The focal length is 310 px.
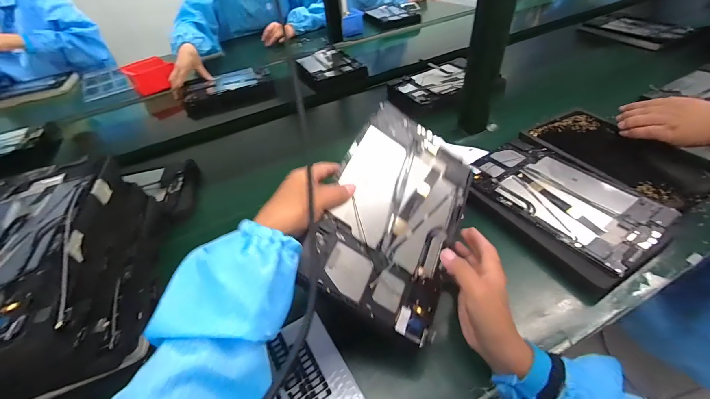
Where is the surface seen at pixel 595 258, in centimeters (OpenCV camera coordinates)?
(28.3, 7.0, 35.9)

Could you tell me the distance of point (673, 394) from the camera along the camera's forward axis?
85.1 centimetres

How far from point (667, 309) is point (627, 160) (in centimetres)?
36.9

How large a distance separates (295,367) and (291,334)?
0.037 m

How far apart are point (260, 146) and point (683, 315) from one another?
1054mm

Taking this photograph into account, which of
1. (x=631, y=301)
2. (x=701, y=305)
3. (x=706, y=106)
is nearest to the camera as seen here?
(x=631, y=301)

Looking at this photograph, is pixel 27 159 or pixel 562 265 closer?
pixel 562 265

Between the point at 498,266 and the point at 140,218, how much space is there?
1.492ft

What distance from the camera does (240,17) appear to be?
3.768ft

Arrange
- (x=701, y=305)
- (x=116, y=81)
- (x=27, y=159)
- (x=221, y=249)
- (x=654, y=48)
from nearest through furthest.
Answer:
(x=221, y=249), (x=701, y=305), (x=27, y=159), (x=654, y=48), (x=116, y=81)

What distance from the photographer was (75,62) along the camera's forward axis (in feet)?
3.511

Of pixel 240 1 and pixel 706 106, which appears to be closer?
pixel 706 106

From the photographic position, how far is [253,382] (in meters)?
0.204

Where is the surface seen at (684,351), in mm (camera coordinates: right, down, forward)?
(727, 335, 673)

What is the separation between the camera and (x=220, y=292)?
210 mm

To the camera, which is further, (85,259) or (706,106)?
(706,106)

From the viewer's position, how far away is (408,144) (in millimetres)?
369

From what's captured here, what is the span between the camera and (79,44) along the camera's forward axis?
3.447 feet

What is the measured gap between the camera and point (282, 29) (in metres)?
1.067

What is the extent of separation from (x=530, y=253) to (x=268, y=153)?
74.2cm

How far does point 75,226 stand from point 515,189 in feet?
1.773

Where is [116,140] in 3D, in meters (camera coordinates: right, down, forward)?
(-1.018, -0.251, 1.304)

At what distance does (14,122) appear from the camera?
117.8cm
